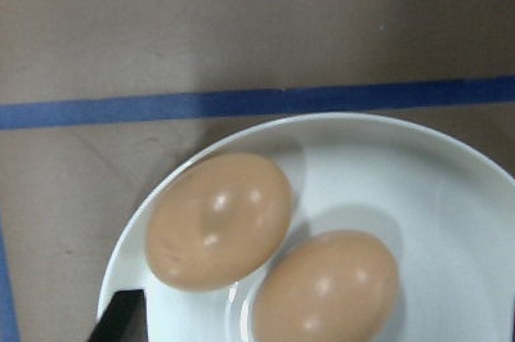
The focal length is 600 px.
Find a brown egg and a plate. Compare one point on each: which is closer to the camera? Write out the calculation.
Brown egg: pixel (219, 221), depth: about 20.3 cm
Plate: pixel (471, 241), depth: about 23.0 cm
Compare the depths: 20.3 < 23.0
Answer: brown egg
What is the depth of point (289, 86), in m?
0.23
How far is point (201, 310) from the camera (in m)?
0.24
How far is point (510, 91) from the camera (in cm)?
22.3
